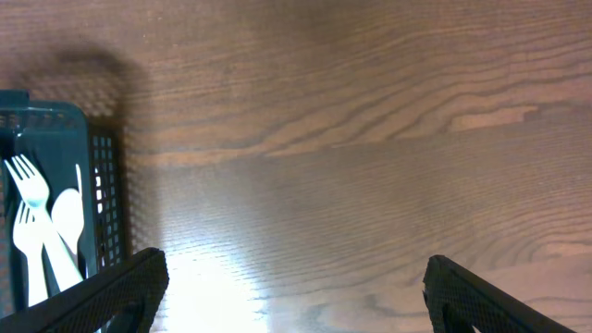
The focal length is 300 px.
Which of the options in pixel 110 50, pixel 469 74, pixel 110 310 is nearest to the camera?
pixel 110 310

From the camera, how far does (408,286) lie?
1.189 ft

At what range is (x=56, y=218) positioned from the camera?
30.7cm

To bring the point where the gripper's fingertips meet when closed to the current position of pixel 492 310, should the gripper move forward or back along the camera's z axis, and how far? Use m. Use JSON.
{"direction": "back", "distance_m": 0.031}

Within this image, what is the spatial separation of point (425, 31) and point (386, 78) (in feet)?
0.242

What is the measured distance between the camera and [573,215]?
15.08 inches

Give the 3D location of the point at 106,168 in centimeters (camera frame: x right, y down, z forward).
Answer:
(-18.1, 0.4, 29.0)

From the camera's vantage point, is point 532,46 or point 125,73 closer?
point 125,73

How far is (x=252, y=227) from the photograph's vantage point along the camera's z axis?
341 millimetres

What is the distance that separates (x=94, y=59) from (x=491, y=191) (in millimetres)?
483

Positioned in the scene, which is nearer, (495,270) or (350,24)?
(350,24)

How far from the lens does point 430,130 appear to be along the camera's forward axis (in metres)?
0.359

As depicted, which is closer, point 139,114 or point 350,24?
point 139,114

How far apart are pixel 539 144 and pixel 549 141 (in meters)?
0.015

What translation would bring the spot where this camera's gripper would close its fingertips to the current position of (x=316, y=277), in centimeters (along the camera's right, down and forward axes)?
(2.8, 9.7, 25.5)

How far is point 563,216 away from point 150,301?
489mm

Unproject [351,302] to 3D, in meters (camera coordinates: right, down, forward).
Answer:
(0.070, 0.163, 0.356)

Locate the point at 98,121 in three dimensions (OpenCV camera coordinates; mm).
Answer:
(-209, -47, 320)

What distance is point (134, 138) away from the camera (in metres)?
0.324

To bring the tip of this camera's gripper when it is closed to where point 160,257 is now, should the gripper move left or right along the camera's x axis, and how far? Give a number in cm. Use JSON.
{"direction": "left", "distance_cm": 4.3}

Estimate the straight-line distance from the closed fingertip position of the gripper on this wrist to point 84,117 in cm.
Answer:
23.4

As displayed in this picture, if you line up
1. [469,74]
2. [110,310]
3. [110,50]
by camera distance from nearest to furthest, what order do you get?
[110,310]
[110,50]
[469,74]

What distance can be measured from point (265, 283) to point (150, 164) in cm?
18.6

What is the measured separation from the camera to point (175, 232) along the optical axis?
0.332 meters

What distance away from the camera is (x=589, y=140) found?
1.253 ft

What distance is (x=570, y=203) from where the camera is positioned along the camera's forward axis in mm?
382

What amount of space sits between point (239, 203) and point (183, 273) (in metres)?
0.099
